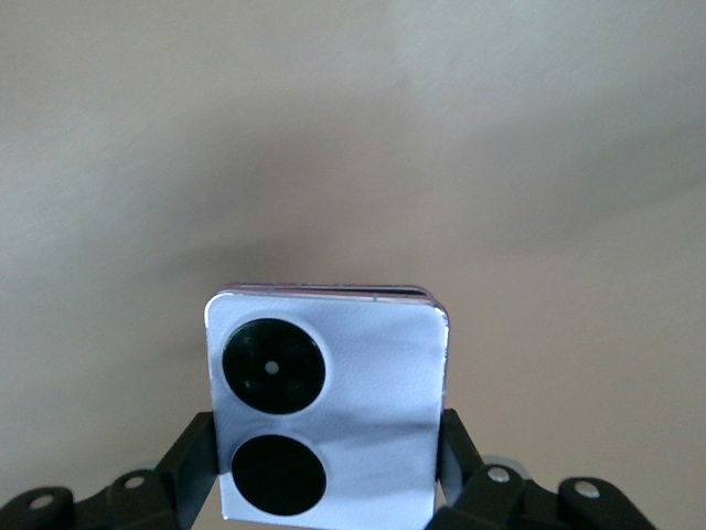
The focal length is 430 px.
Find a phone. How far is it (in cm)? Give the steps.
Position in the image: (327, 374)
Edges: (213, 405), (442, 408)
Size in pixels = sqrt((442 - 213)^2 + (408 - 405)^2) = 229 px
True size ≈ 7.1 cm
Depth = focal length * true size / size in pixels = 430 * 7.1 / 229 = 13.3 cm
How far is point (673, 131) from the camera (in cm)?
28.5
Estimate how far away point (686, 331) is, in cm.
34.4
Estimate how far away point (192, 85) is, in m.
0.278
